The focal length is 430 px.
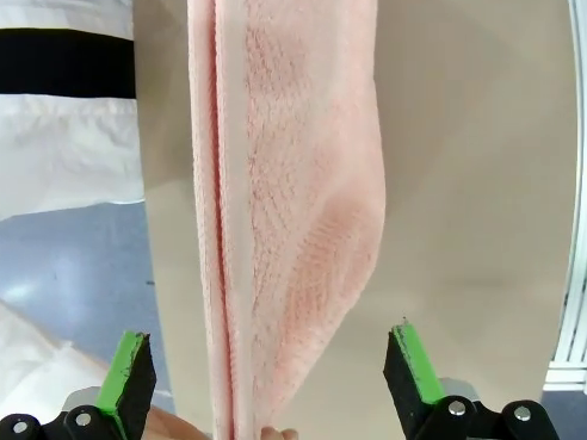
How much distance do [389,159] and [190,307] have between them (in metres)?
0.37

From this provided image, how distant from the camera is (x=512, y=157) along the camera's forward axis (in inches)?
18.28

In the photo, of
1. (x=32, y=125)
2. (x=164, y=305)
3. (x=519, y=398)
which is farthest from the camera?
(x=164, y=305)

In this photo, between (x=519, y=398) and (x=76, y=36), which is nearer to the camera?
(x=76, y=36)

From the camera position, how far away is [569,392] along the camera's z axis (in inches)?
52.37

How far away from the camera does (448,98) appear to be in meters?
0.47

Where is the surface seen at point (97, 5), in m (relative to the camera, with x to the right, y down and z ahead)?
(-0.262, -0.292, 0.493)

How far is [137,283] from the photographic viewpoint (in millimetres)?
1764

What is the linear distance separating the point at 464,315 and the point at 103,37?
1.959ft

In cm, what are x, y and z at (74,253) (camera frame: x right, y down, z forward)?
(-102.4, 15.7, 184.7)

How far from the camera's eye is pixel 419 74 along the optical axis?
47.6 centimetres

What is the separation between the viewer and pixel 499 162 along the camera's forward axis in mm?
471

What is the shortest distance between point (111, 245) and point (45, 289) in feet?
1.93

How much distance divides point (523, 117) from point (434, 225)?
0.17m

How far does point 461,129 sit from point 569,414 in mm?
1525

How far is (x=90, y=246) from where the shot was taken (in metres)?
1.80

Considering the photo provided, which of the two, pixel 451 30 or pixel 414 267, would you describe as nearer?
pixel 451 30

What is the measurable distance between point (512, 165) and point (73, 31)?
1.825ft

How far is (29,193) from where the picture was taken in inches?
18.19

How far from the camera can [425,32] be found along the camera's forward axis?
46.1 cm

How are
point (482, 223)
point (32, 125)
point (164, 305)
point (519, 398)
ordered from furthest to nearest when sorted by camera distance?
point (164, 305)
point (519, 398)
point (482, 223)
point (32, 125)

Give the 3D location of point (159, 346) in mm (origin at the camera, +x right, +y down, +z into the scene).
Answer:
(-592, 563, 1803)

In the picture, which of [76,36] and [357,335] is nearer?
[76,36]
